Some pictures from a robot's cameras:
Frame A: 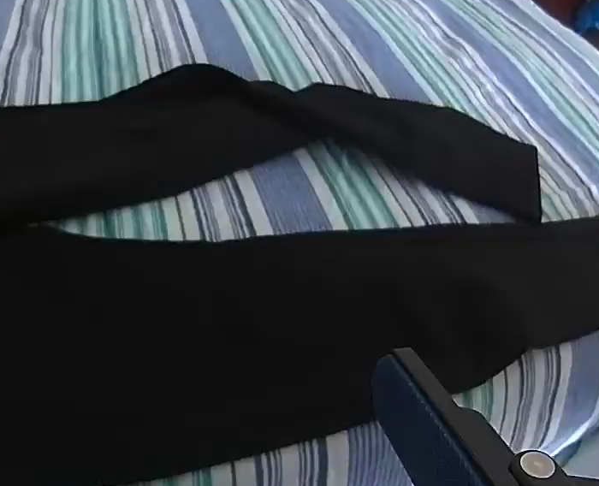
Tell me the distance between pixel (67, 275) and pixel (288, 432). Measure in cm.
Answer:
Best guess: 19.8 centimetres.
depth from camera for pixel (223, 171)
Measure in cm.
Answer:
48.0 centimetres or so.
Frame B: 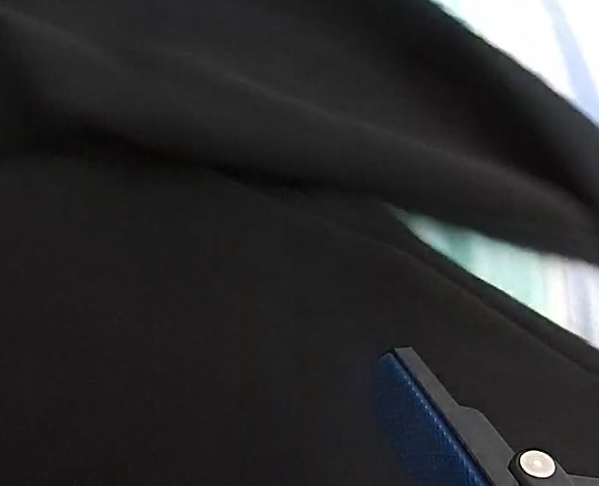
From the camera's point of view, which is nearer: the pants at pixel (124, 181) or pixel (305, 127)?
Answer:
The pants at pixel (124, 181) is closest.
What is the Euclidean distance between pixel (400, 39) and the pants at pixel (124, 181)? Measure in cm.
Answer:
Around 17.1 centimetres, point to point.
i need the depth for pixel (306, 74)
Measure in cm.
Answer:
I'd estimate 22.1 centimetres.
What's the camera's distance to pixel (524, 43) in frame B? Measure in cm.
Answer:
That's 36.3 centimetres.
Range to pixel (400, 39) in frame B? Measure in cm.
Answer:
25.8 centimetres or so.
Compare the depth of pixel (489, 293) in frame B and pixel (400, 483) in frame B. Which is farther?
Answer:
Pixel (489, 293) in frame B is deeper.
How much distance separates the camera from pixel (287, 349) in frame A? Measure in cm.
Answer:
About 35.5 centimetres.
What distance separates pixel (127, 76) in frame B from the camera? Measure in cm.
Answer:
Roughly 16.9 centimetres.
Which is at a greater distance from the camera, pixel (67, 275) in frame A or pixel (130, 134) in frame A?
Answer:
Pixel (130, 134) in frame A, it's more distant.
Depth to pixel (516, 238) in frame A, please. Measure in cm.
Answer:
Looks like 47.4 centimetres.
